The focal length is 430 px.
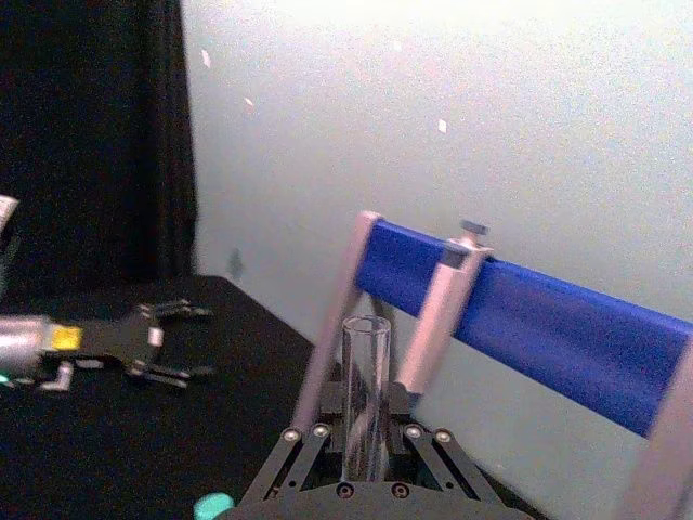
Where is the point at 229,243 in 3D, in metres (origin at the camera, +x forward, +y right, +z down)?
(0.899, -0.242, -0.036)

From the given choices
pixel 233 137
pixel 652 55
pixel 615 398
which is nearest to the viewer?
pixel 615 398

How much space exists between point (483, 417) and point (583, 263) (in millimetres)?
206

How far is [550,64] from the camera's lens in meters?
0.364

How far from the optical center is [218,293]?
2.815ft

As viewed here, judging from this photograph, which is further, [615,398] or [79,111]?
[79,111]

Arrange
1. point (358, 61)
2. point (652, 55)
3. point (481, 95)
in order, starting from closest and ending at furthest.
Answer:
point (652, 55) → point (481, 95) → point (358, 61)

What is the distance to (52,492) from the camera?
395 millimetres

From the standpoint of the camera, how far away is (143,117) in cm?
91.6

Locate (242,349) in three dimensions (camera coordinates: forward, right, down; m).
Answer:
(0.670, -0.160, 0.140)

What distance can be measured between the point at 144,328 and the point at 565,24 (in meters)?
0.470

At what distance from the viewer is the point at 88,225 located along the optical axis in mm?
910

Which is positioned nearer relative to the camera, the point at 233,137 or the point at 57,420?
the point at 57,420

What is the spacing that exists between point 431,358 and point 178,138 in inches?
32.45

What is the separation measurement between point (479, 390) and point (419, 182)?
9.59 inches

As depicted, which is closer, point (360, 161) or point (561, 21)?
point (561, 21)

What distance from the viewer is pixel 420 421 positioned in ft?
1.764

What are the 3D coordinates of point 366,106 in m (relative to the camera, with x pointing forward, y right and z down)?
(0.539, 0.028, -0.195)

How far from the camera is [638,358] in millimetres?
241

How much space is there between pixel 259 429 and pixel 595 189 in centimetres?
43.1

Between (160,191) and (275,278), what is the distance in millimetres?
375

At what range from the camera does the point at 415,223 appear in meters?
0.509

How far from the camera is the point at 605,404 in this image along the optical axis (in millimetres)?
251
